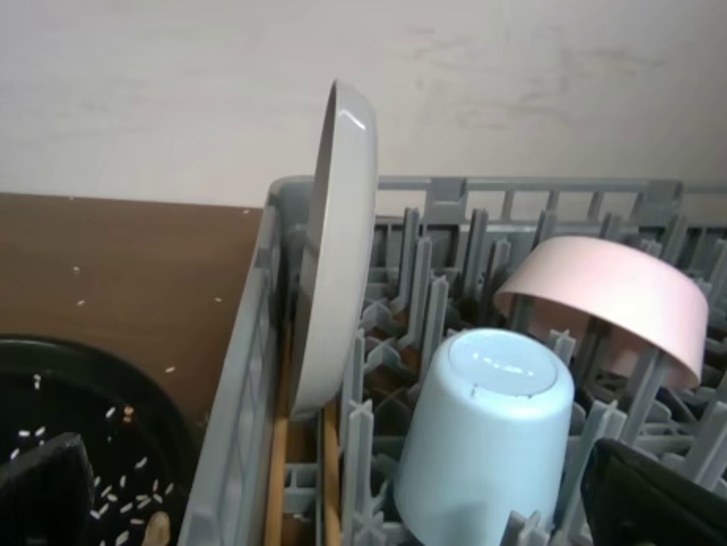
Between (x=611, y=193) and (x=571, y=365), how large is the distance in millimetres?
215

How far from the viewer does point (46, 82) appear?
0.591m

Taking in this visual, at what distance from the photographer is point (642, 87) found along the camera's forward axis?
561mm

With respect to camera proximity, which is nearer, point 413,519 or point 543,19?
point 413,519

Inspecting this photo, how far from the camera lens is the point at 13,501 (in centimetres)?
6.9

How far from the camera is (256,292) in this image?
28.0cm

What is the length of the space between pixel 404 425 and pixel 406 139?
384mm

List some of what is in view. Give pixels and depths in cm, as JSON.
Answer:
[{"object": "plate", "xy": [338, 246], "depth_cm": 17.8}]

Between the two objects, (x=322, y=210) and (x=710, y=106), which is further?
(x=710, y=106)

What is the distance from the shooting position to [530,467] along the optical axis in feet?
0.677

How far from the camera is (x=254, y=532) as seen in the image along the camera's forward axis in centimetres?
22.5

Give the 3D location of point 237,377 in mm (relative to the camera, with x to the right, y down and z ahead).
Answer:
(-55, 46, 219)

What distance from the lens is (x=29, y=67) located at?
22.95 inches

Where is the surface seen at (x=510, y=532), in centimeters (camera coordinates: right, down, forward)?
(5.0, 8.9, 17.8)

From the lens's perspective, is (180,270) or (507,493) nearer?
(507,493)

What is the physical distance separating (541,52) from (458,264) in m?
0.254

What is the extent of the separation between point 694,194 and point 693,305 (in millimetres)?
281

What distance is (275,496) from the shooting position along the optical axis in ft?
0.861
